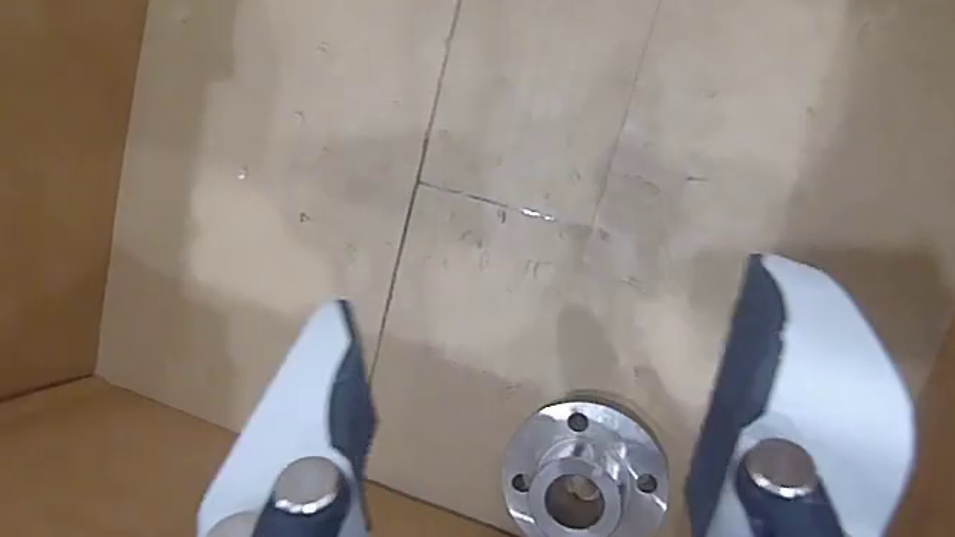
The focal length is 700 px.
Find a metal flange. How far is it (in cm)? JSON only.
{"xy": [584, 485], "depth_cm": 23.8}
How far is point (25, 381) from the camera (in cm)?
25.2
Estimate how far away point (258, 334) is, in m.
0.261
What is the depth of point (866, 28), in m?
0.197
